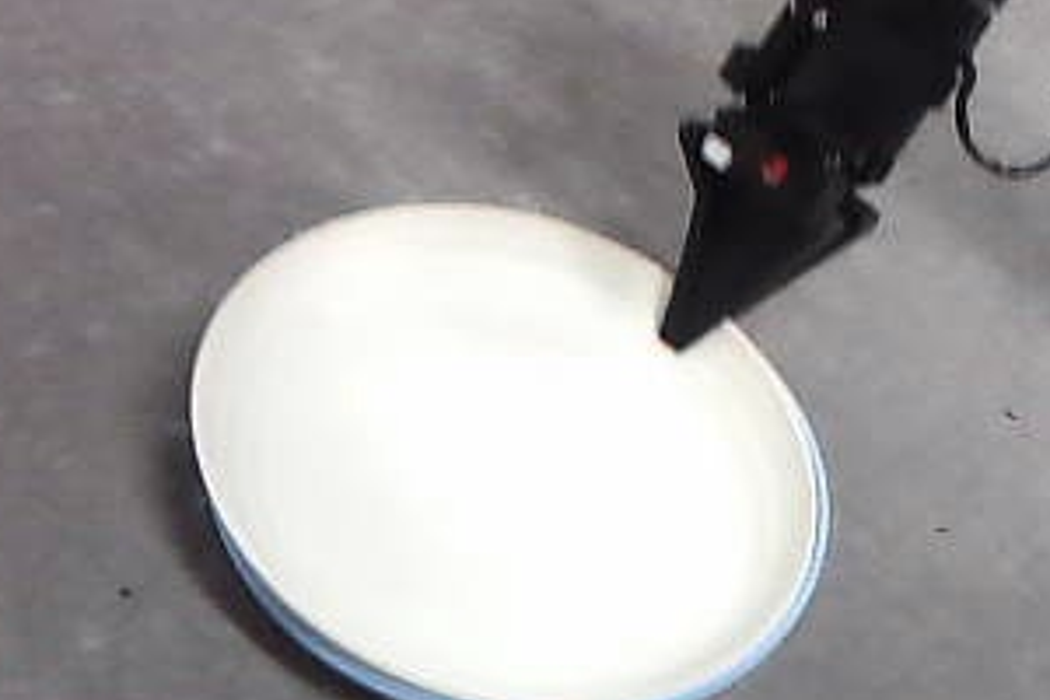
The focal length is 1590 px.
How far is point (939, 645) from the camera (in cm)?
56.2
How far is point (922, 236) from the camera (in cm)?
72.0
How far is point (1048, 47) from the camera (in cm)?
86.5
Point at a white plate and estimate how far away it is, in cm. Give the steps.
Pixel: (526, 516)
Endpoints: (191, 406), (822, 532)
Size in the image = √((822 - 191)² + (532 - 406)²) = 643 px
Actual size ≈ 20.8 cm
Distance = focal length · actual size / size in the image = 1590 · 20.8 / 643 = 51.4 cm
